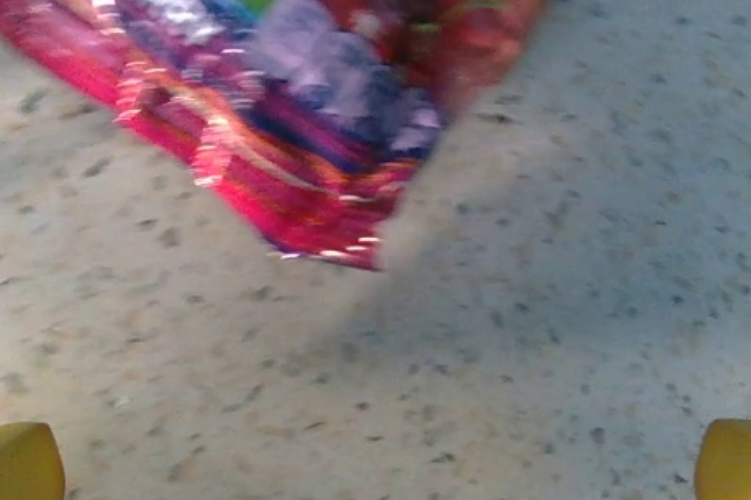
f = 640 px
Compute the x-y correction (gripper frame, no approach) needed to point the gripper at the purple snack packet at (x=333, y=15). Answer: You'd move 0.2 inches left and 2.3 inches up.
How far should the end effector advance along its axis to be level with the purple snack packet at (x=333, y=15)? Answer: Around 0.9 inches forward.
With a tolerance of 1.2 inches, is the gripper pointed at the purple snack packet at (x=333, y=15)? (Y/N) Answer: N
